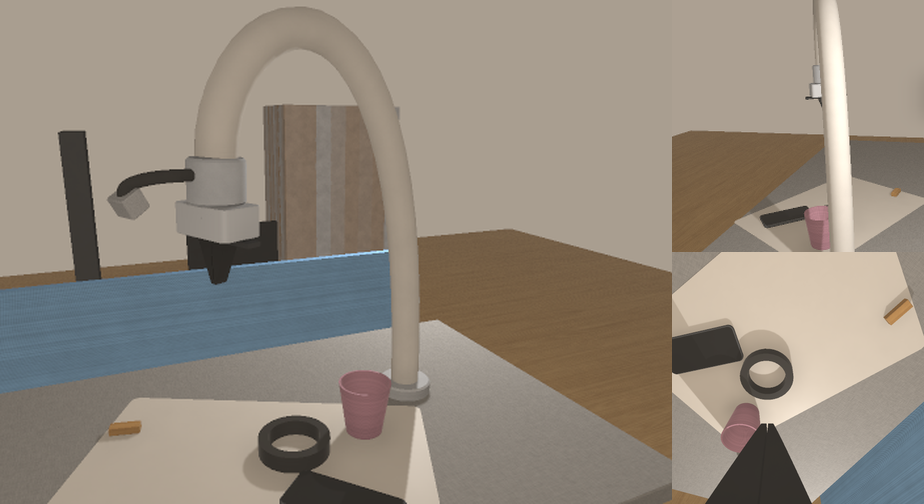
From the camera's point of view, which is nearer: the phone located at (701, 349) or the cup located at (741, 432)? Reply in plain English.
Between the phone located at (701, 349) and the cup located at (741, 432), the lens is nearest to the phone.
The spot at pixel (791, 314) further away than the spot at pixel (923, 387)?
no
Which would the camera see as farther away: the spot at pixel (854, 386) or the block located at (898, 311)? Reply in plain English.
Between the spot at pixel (854, 386) and the block located at (898, 311), the more distant from the lens is the spot at pixel (854, 386).
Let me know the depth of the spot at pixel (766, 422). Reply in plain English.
Seen from the camera, the spot at pixel (766, 422) lies at a depth of 49.2 cm.
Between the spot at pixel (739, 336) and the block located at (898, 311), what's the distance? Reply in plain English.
The spot at pixel (739, 336) and the block located at (898, 311) sit about 28.9 cm from each other.
